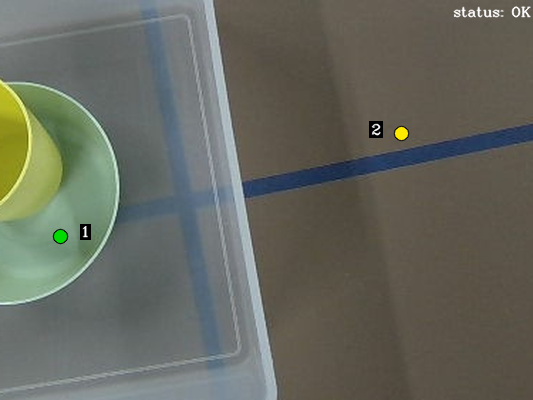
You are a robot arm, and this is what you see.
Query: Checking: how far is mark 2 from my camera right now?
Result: 16 inches.
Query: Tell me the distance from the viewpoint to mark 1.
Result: 15 inches.
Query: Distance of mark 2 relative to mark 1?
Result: 8 inches.
